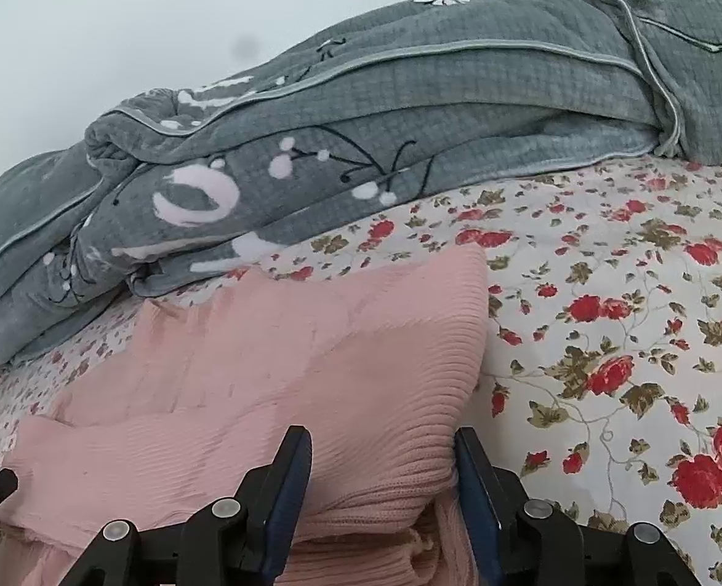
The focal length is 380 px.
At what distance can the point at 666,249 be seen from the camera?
0.174 metres

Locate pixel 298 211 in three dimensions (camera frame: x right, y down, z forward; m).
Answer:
(-0.058, -0.076, 0.345)

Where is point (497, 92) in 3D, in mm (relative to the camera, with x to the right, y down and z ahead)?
(109, -170, 270)

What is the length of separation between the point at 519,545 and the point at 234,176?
1.157 feet

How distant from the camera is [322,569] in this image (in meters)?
0.092

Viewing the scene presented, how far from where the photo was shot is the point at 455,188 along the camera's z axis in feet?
1.034

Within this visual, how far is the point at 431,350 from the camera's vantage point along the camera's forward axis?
14.3 cm

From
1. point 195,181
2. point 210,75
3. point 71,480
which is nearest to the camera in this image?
point 71,480

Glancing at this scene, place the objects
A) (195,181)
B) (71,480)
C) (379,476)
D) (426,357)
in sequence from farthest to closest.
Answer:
(195,181) > (71,480) > (426,357) > (379,476)

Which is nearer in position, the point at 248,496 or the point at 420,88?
the point at 248,496

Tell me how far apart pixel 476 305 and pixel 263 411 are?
110 mm

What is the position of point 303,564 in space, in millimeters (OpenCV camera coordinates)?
(-19, 82, 94)

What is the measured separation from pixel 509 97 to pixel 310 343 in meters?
0.252

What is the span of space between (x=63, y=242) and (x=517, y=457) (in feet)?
1.828

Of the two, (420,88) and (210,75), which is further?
(210,75)

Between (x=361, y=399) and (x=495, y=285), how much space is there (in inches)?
4.29

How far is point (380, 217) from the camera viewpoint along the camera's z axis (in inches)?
12.45

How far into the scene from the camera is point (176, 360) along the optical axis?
26.1 centimetres

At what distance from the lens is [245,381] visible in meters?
0.213

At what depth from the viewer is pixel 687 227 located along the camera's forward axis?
18.4cm

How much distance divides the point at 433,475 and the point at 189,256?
1.164 feet

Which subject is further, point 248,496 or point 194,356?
point 194,356

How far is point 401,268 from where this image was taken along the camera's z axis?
0.240 metres
